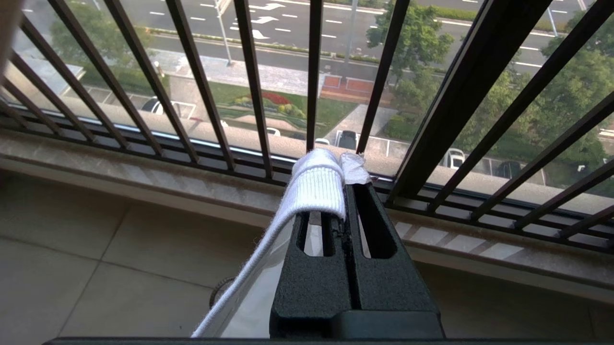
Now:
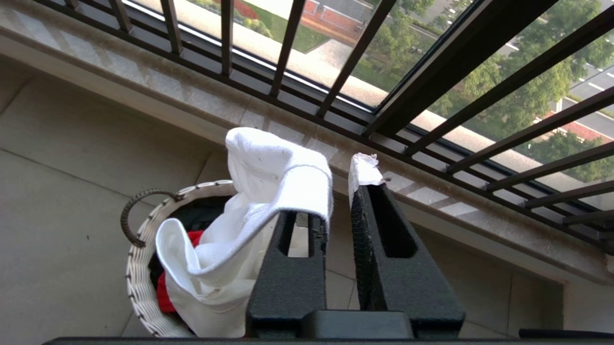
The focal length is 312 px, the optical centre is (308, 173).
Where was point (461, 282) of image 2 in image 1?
[531, 325]
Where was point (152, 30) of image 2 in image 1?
[213, 156]
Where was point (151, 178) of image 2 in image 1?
[223, 269]
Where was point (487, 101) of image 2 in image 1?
[472, 160]
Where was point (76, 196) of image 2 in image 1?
[169, 293]
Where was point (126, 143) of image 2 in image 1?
[201, 243]
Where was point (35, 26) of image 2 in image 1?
[135, 171]
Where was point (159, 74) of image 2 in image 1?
[220, 186]
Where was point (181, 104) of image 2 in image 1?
[239, 205]
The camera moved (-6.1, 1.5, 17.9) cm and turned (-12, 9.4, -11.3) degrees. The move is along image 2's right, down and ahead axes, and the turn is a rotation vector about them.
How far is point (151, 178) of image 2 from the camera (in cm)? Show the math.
Match in image 1: (223, 269)
Lens distortion: small
Corrected for the turn = (223, 269) rotated by (12, -9.4, 11.3) degrees = (158, 181)
Parallax in x = 158 − 151 = 7 px, too small to triangulate
Depth ≈ 101.5 cm
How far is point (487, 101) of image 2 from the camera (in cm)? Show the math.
Match in image 1: (472, 160)
Lens distortion: small
Corrected for the turn = (472, 160) rotated by (12, -9.4, 11.3) degrees = (420, 123)
Parallax in x = 420 − 487 = -67 px
Pixels from centre = 420 − 308 = 112 px
Depth = (focal length × move right − pixels from centre × move ahead) / parallax = (312 × (-6.1) − 112 × 17.9) / (-67) = (-1903.2 − 2004.8) / (-67) = -3908 / (-67) = 58.3 cm
